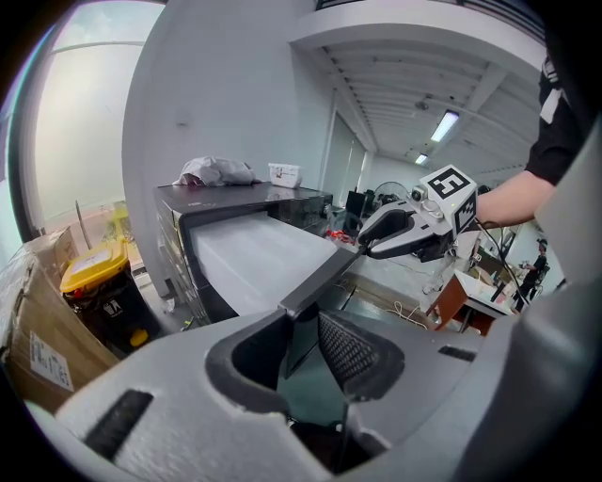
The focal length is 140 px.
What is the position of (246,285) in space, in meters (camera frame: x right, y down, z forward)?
(-0.051, 0.043, 0.126)

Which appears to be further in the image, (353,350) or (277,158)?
(277,158)

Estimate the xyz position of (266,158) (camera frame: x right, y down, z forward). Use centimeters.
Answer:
(-32.8, -78.2, 123.9)

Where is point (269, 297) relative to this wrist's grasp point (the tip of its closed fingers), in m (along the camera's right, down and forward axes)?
(-0.036, -0.003, 0.009)

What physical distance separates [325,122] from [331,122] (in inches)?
6.31

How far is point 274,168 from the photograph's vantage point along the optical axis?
588 millimetres

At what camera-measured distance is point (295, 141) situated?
1468 mm

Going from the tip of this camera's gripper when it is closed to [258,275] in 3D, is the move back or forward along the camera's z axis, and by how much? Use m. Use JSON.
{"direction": "forward", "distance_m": 0.024}

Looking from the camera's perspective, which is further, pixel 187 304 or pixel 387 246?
pixel 187 304

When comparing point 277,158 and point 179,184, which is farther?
point 277,158

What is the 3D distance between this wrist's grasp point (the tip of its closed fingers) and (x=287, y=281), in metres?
0.04

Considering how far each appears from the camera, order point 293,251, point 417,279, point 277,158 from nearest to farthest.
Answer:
1. point 293,251
2. point 277,158
3. point 417,279

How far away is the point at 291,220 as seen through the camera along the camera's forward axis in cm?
37.3

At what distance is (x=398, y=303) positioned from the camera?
4.186 feet

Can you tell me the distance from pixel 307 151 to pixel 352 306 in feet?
6.28

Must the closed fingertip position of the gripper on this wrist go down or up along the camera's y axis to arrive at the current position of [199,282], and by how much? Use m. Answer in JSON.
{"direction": "down", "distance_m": 0.025}

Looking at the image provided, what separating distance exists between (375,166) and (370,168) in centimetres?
23.5

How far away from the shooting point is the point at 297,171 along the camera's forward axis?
55.2 cm

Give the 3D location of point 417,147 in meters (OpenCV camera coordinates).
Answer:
(3.440, -2.735, 3.038)

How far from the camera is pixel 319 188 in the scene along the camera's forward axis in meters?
2.33

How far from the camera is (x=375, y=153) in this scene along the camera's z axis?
4.48 m

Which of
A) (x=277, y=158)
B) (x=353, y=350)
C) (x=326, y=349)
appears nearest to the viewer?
(x=353, y=350)

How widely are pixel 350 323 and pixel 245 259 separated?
0.384 ft

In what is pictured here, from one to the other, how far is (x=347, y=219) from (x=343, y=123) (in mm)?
2142

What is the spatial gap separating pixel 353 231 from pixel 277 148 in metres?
1.93

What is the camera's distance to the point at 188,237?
0.19 m

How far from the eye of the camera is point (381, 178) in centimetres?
449.9
